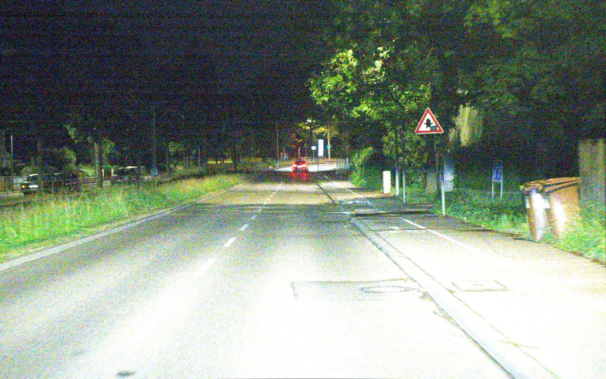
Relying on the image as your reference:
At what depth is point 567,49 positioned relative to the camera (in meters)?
23.9

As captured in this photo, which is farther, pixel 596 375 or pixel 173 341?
pixel 173 341

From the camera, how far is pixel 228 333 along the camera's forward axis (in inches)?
405

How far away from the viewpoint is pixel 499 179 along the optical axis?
43521 millimetres

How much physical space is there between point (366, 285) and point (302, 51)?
32.1m

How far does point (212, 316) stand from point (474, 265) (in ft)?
19.3

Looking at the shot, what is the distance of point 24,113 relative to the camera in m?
62.6

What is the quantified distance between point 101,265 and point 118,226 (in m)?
10.1

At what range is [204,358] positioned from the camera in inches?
348

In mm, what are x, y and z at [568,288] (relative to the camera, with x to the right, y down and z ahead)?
(3156, 1211, 12771)

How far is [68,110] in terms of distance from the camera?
218 feet

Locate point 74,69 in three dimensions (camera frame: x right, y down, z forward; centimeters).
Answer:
(-1315, -673, 6283)

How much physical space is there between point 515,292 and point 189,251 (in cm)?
938

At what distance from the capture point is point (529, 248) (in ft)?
61.8

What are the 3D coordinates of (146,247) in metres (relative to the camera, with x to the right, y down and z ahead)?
(-3.11, 1.25, 21.83)

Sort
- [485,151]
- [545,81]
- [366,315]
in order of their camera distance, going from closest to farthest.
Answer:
1. [366,315]
2. [545,81]
3. [485,151]

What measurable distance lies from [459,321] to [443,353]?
1.86 meters

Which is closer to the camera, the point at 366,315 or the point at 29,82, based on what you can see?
the point at 366,315

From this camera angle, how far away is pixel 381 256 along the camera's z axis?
19.5 m

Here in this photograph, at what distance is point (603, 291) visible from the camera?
41.1 ft

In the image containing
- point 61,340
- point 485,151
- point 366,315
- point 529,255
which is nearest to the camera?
point 61,340

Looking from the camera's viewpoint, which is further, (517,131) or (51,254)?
(517,131)

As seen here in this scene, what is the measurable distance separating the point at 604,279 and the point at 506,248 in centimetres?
559
